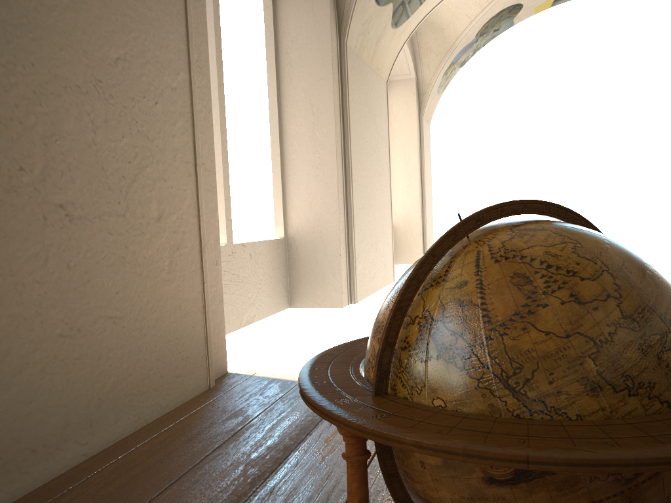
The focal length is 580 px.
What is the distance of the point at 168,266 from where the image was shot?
4.47 m

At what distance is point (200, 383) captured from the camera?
488cm

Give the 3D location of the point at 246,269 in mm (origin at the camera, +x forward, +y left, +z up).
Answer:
(7977, 1219, -88)

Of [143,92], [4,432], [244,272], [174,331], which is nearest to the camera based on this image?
[4,432]

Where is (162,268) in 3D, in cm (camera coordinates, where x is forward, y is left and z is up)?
(438, 131, -4)

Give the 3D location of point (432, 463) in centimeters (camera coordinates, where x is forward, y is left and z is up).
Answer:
(134, -22, -46)

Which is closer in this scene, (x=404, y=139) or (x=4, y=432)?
(x=4, y=432)

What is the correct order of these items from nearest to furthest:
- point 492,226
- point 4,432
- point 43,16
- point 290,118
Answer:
point 492,226
point 4,432
point 43,16
point 290,118

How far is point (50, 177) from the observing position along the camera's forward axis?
3.35m

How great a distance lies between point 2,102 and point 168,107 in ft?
5.16

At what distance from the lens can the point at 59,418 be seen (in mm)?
3382

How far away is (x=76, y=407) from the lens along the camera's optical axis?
3516 mm

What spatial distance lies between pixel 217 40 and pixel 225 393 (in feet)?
15.3

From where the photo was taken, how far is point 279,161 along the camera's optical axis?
362 inches

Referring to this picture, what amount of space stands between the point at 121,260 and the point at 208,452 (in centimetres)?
140

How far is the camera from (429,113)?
57.5 ft

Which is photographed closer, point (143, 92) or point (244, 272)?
point (143, 92)

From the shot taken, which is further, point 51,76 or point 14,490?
point 51,76

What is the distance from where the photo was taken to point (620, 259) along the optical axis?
1.37 m

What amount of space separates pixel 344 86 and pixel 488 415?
8.63 m

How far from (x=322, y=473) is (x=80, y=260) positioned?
76.3 inches

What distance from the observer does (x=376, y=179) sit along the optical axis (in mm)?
11115

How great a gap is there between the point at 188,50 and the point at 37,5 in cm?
161
